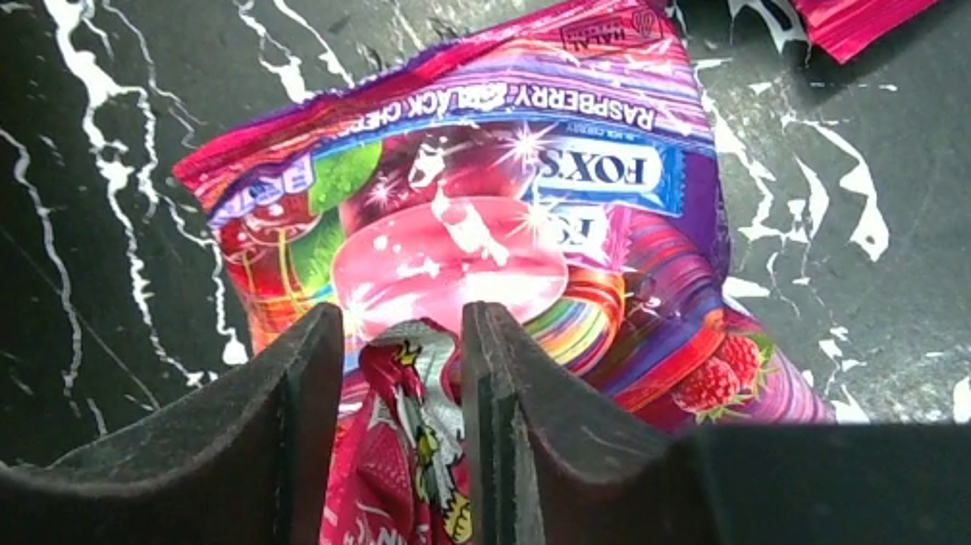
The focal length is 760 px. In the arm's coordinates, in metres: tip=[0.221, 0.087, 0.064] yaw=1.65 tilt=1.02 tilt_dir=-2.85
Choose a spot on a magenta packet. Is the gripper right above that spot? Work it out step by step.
Magenta packet: at (482, 207)
Where the gripper would land: (421, 317)
Error right in the image: about 0.012 m
Error up in the image: about 0.023 m
Image right, in the arm's axes = (cos(yaw), sin(yaw)) = (cos(1.65), sin(1.65)) = (-0.079, 0.997)
Image up, in the arm's axes = (-sin(yaw), cos(yaw)) = (-0.997, -0.079)
Move = error right * image right + error up * image up = 0.012 * (-0.079, 0.997) + 0.023 * (-0.997, -0.079) = (-0.024, 0.010) m
Target = tip + move = (0.221, 0.087) + (-0.024, 0.010) = (0.197, 0.097) m
Distance to move = sqrt((-0.024)^2 + 0.010^2) = 0.026 m
Lined up (within 0.02 m)? 0.026 >= 0.02, so no
